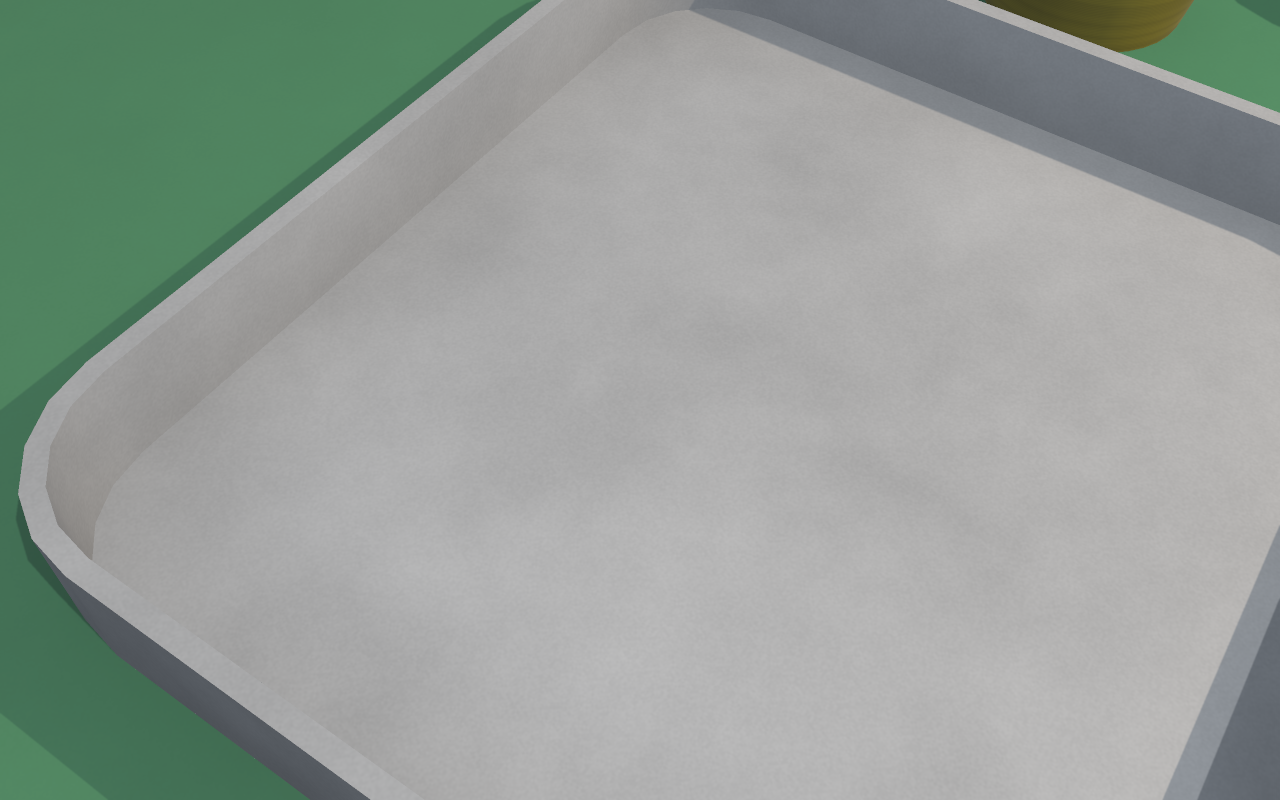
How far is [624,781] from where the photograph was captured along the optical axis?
22.7 centimetres

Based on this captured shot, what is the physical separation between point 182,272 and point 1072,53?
0.750ft

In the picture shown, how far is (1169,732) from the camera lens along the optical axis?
23.5 centimetres

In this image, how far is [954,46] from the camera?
341mm

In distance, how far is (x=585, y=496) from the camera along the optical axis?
10.45 inches

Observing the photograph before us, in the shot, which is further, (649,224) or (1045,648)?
(649,224)

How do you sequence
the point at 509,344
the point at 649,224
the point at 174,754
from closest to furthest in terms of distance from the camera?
1. the point at 174,754
2. the point at 509,344
3. the point at 649,224

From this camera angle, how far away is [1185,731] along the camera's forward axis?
235 mm

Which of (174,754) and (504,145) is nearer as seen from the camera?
(174,754)

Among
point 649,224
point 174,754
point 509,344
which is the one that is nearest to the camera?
point 174,754

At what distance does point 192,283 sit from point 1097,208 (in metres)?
0.219

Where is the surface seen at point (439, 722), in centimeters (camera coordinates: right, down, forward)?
(-3.7, 5.9, 23.4)

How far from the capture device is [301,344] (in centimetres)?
29.0

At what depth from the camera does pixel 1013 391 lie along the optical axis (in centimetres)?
28.5

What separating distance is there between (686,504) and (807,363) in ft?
0.158

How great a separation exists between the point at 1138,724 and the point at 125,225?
25.8cm

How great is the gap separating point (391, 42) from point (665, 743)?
22.6 centimetres

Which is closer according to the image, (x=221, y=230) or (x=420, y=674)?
(x=420, y=674)

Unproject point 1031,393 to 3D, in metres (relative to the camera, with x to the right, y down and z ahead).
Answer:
(0.088, -0.001, 0.285)

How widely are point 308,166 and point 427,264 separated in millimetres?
52

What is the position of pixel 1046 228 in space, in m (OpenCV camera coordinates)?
(0.102, -0.043, 0.318)

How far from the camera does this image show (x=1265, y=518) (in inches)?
10.44

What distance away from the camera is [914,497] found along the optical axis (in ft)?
0.875
